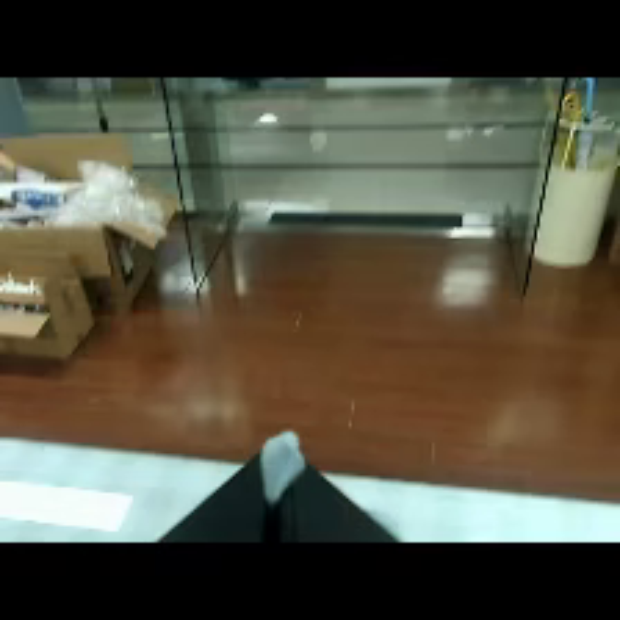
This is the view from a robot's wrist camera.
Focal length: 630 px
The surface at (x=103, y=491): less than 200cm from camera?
Yes
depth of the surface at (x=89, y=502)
It's about 87.3cm away.
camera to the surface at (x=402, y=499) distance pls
The camera is 83.3cm from the surface at (x=402, y=499).
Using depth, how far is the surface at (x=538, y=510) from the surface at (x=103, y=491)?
Best guess: 57.7cm.
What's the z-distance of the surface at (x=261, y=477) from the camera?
Roughly 17.1cm from the viewpoint.
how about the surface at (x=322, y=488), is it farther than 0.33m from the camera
No
